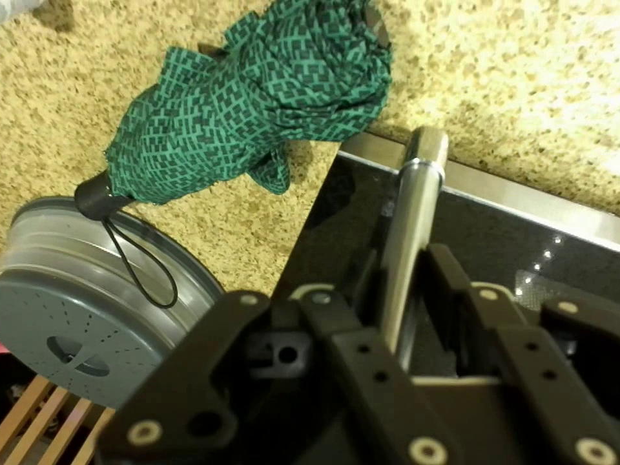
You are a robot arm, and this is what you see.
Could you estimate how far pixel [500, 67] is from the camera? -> 0.248 metres.
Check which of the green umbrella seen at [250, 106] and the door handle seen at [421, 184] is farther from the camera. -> The green umbrella.
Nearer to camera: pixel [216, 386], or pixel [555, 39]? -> Pixel [216, 386].
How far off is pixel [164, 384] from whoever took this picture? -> 0.095 metres.
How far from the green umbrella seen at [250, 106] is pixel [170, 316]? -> 0.246 metres.
